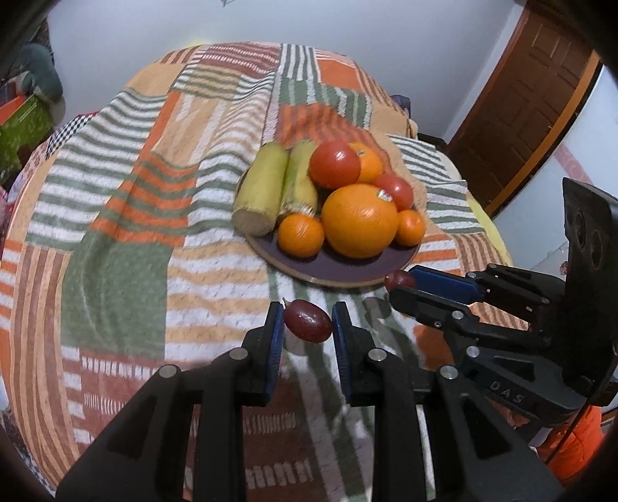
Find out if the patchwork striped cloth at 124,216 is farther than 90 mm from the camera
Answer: Yes
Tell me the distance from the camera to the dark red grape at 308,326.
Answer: 112 mm
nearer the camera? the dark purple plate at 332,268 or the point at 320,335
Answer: The point at 320,335
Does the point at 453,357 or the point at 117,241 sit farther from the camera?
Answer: The point at 117,241
